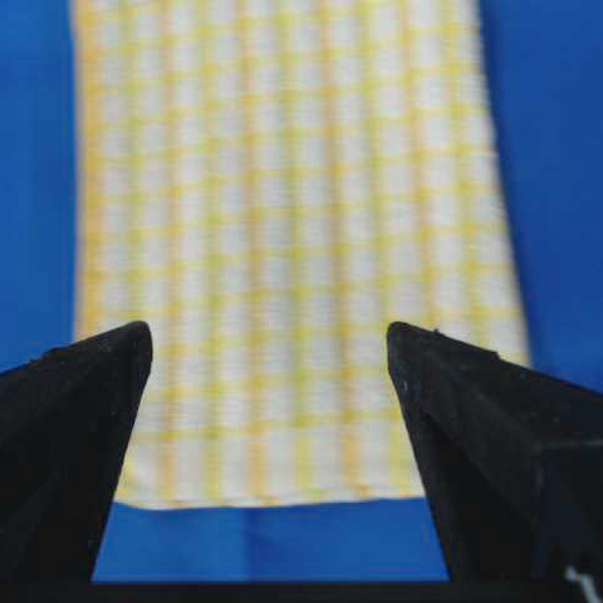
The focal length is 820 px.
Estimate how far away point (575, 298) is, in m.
0.24
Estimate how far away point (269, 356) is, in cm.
25.5
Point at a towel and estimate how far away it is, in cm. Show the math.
Position in the image: (292, 240)
Opposite edges: (80, 254), (510, 251)
Apparent span = √((510 - 80)² + (254 - 251)²) = 430 px
Actual span ≈ 13.9 cm
Distance from the camera = focal length × actual span / apparent span = 820 × 13.9 / 430 = 26.5 cm
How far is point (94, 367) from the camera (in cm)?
11.8
